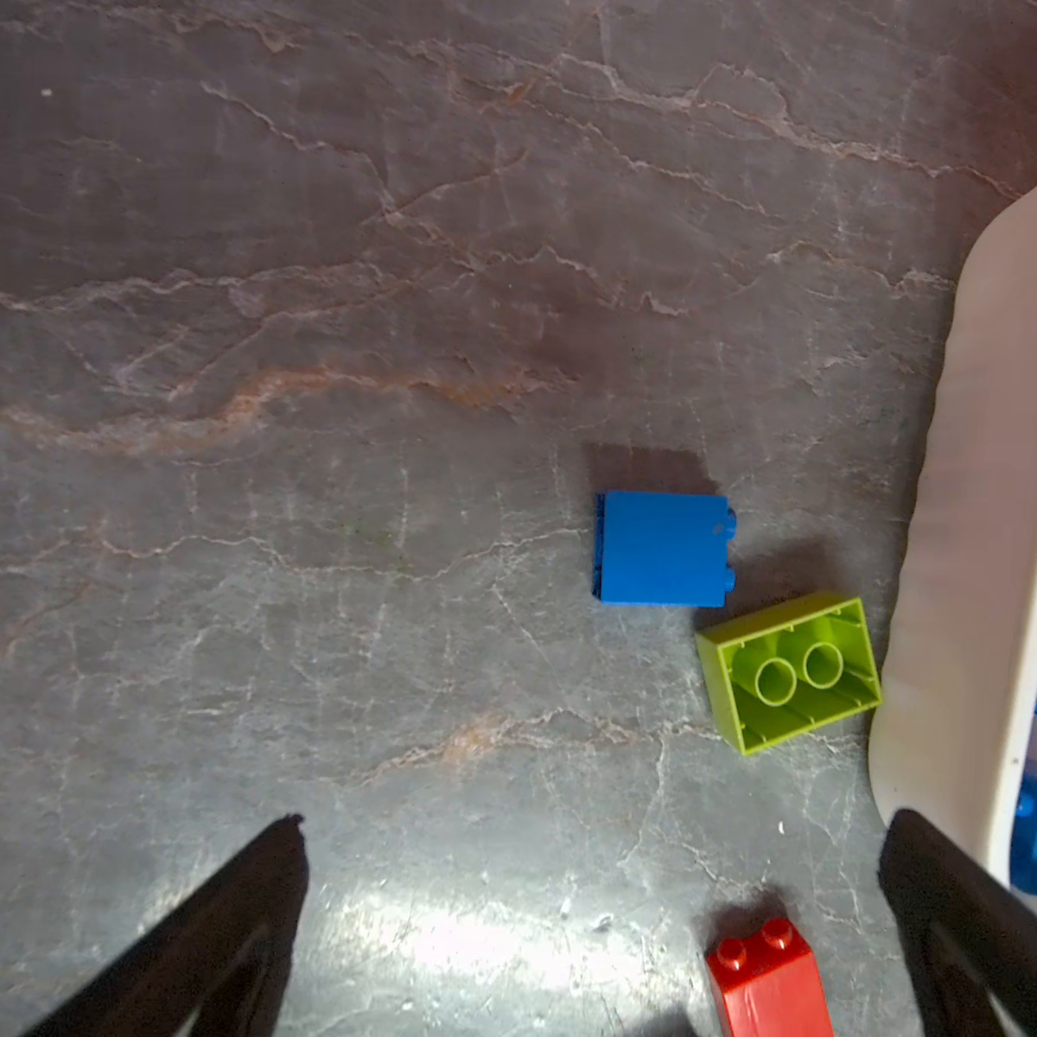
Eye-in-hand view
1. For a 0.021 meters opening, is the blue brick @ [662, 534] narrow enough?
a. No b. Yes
a
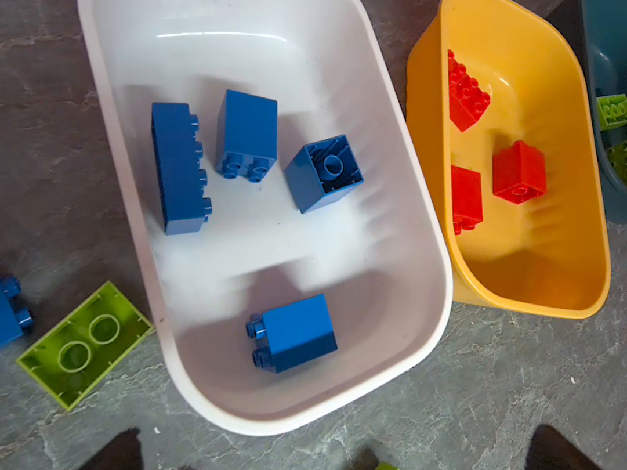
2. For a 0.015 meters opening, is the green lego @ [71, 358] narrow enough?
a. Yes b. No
b
